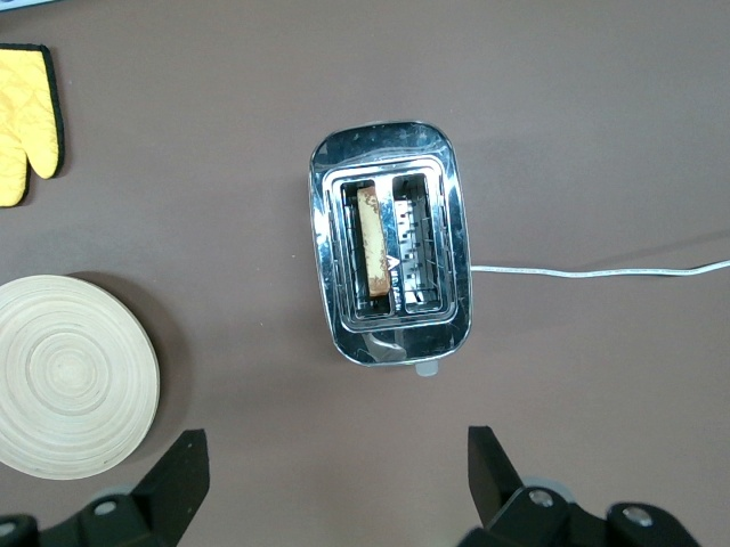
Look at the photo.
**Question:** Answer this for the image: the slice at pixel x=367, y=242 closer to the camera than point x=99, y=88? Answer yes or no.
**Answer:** yes

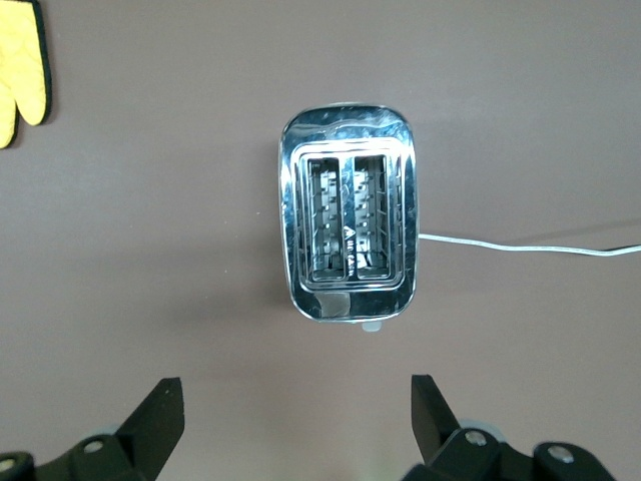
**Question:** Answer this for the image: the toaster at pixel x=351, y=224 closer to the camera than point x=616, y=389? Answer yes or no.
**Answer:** yes

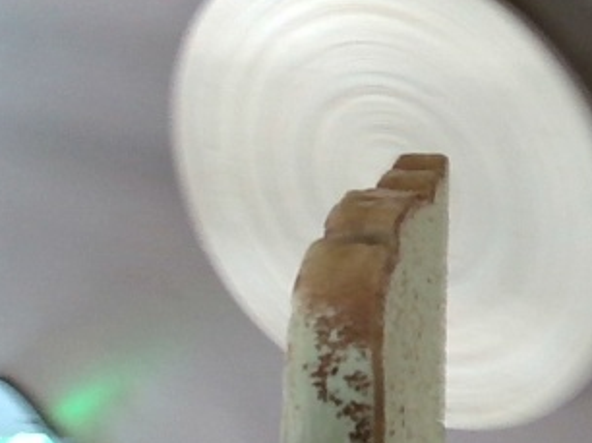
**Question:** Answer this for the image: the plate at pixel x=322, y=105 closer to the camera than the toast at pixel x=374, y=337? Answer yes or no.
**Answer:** no

